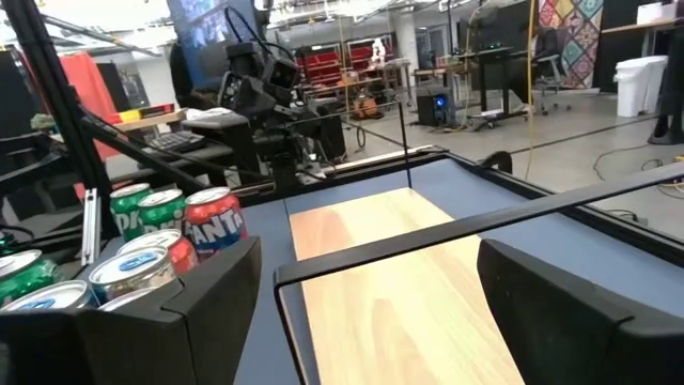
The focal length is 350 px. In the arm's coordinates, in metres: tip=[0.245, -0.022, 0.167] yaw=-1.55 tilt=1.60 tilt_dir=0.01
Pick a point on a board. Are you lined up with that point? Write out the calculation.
Board: at (406, 279)
Where the gripper would land if lowered straight down: (380, 256)
Gap right in the picture ≈ 0.021 m
Gap up in the picture ≈ 0.163 m (as if seen from straight overhead; perspective puts the point's pixel below the landing spot)
Picture right, in the arm's axes = (cos(yaw), sin(yaw)) = (cos(-1.55), sin(-1.55)) = (0.021, -1.000)
Picture up, in the arm's axes = (-sin(yaw), cos(yaw)) = (1.000, 0.021)
Move = gap right * picture right + gap up * picture up = 0.021 * (0.021, -1.000) + 0.163 * (1.000, 0.021) = (0.163, -0.018) m
Goal = tip + move = (0.245, -0.022) + (0.163, -0.018) = (0.408, -0.040) m
Distance to move = sqrt(0.163^2 + (-0.018)^2) = 0.164 m
Lined up (within 0.02 m)? 0.164 >= 0.02, so no
